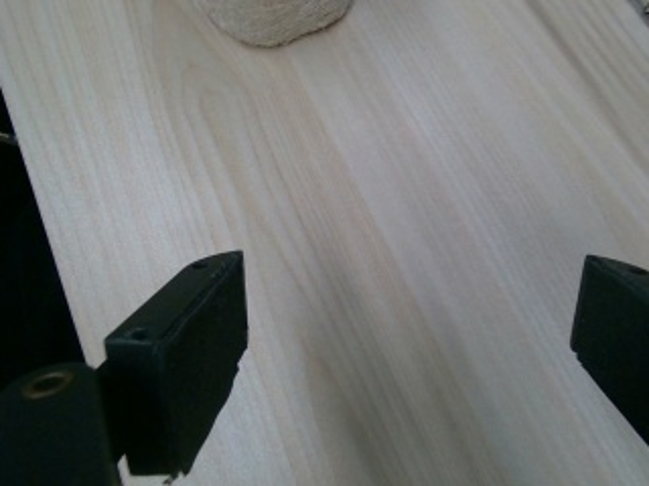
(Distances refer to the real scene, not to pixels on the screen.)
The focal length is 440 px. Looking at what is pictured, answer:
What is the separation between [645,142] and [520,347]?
9.3cm

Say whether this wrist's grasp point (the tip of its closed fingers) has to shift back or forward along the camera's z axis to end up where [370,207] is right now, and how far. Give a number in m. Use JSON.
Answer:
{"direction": "forward", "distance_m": 0.049}

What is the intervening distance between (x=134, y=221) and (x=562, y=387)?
0.527 feet

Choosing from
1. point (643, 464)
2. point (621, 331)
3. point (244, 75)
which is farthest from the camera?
point (244, 75)

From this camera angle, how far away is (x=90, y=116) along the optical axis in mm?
181

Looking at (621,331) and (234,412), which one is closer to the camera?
(621,331)

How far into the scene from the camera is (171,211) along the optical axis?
0.168 meters

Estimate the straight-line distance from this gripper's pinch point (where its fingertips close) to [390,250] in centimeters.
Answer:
4.5

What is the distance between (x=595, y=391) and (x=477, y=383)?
39 millimetres

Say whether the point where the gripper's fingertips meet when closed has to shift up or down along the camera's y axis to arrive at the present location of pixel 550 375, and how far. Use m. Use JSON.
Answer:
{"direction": "down", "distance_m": 0.038}

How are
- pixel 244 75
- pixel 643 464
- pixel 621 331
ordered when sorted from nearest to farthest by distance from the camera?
pixel 621 331 → pixel 643 464 → pixel 244 75

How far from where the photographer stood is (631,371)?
74 millimetres

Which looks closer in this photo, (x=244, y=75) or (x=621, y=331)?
(x=621, y=331)

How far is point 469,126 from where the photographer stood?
16.4cm

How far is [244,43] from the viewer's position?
18.3cm

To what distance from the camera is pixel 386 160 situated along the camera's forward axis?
16.4cm

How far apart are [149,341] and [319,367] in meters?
0.091

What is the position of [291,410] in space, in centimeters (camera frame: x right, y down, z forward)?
(-1.1, 5.5, 14.6)

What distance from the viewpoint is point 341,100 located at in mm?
172

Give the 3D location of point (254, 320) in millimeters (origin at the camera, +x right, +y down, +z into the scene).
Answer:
(-24, 27, 155)

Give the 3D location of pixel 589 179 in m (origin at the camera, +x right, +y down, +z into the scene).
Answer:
(0.098, -0.024, 0.154)

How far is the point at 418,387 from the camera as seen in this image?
0.143m

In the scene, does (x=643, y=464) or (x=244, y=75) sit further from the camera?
(x=244, y=75)

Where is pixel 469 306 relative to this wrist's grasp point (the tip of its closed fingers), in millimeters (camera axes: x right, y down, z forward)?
(30, 16, 37)

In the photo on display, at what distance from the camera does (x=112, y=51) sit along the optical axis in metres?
0.188

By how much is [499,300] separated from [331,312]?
0.058 metres

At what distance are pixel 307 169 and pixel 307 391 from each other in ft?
0.261
